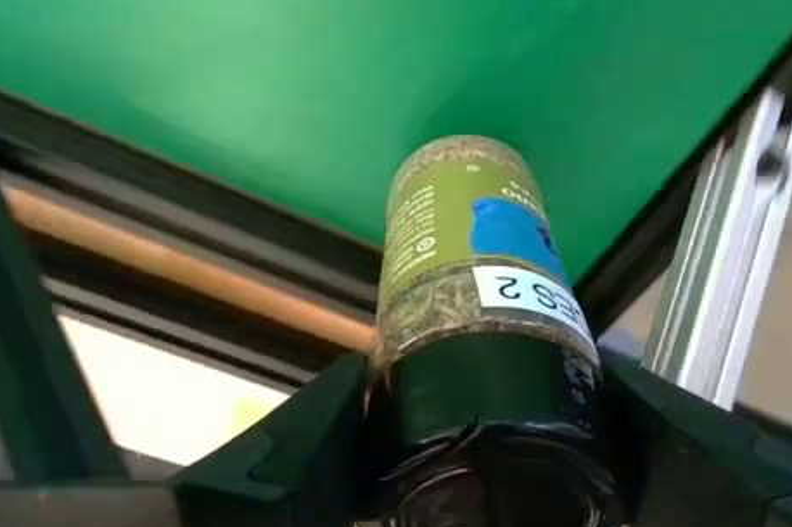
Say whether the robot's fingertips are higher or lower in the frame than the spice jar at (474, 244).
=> Lower
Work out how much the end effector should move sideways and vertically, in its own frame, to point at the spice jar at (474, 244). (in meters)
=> Right by 0.001 meters, up by 0.026 meters
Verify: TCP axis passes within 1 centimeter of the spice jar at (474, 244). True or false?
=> False
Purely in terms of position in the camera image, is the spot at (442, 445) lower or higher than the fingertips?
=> Lower
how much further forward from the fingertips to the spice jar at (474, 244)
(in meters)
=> 0.009 meters
